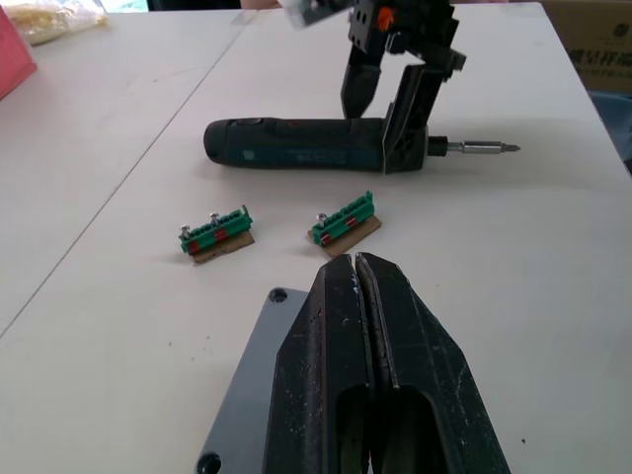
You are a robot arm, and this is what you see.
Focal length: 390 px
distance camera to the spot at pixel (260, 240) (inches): 10.7
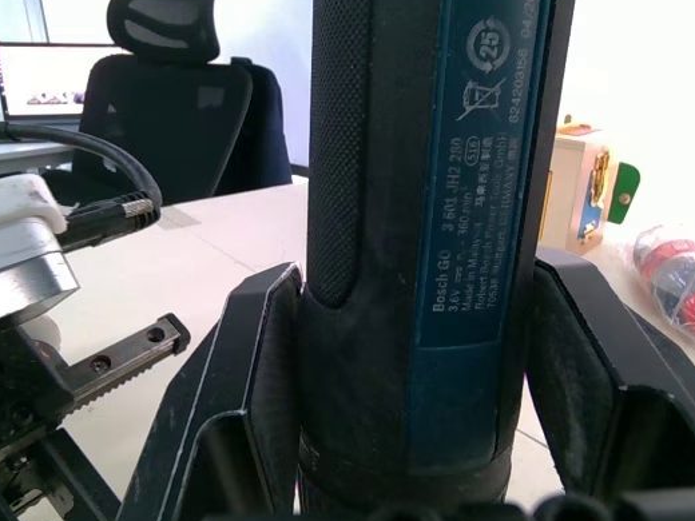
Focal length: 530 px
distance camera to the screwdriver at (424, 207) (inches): 2.6
